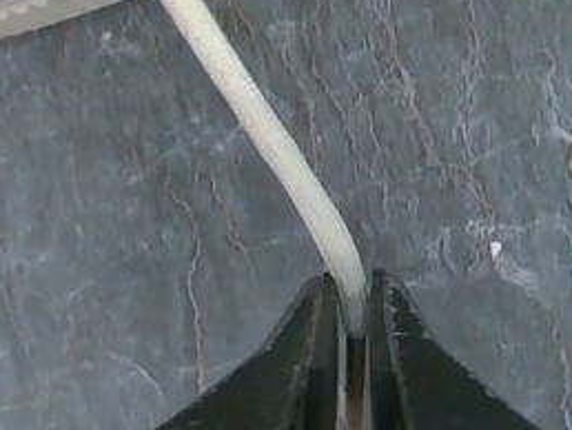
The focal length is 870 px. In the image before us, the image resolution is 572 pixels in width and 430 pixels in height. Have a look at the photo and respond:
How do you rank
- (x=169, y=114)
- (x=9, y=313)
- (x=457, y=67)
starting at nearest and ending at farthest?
(x=457, y=67) → (x=169, y=114) → (x=9, y=313)

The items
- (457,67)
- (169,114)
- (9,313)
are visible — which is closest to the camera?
(457,67)

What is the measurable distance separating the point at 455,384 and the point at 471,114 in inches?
3.78

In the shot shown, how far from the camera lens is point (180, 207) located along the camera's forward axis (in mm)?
207

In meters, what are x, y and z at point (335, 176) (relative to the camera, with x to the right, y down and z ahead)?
(0.011, -0.009, 0.193)

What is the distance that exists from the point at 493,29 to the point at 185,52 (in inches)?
2.72

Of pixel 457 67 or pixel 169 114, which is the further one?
pixel 169 114

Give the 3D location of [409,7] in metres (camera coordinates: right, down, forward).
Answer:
(0.026, -0.044, 0.180)

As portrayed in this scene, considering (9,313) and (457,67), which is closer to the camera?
(457,67)

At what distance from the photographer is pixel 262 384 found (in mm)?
97

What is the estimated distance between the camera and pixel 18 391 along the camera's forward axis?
23.3 cm

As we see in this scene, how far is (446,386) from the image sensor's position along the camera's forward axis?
9.5 centimetres

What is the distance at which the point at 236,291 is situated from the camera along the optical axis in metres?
0.207

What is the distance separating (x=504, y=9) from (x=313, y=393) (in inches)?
4.23

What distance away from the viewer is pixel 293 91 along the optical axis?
0.631 feet

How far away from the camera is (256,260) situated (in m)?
0.204

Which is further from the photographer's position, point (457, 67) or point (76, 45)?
point (76, 45)

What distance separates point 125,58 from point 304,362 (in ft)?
0.392

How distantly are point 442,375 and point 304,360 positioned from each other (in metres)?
0.017

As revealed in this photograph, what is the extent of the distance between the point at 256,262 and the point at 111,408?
5.7 centimetres

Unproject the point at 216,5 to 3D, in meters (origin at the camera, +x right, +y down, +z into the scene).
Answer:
(-0.015, -0.046, 0.194)

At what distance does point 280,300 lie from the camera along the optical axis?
204mm

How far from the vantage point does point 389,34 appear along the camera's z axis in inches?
7.21
